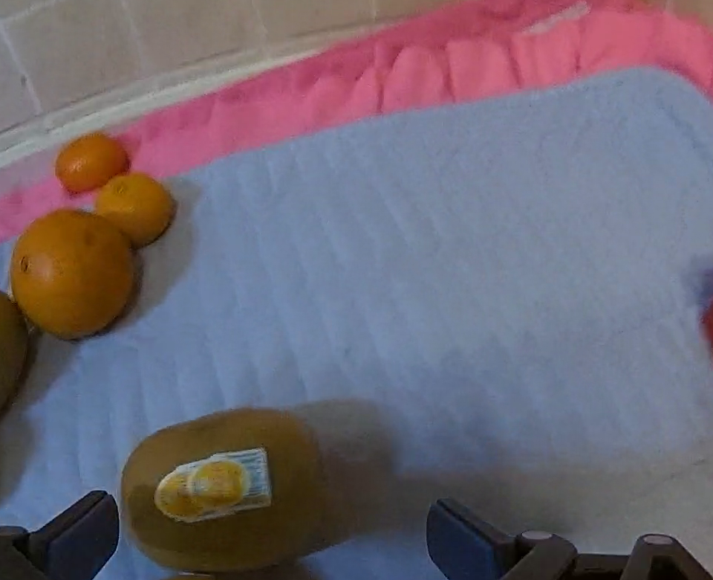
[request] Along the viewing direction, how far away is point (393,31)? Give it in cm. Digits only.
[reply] 33.1
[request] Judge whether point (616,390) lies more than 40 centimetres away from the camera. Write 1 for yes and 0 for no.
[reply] 0
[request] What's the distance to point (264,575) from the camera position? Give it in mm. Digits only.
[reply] 168
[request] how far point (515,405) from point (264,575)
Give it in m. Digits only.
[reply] 0.111
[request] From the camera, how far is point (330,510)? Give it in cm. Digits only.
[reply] 18.3
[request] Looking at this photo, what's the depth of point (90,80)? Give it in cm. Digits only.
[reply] 31.1
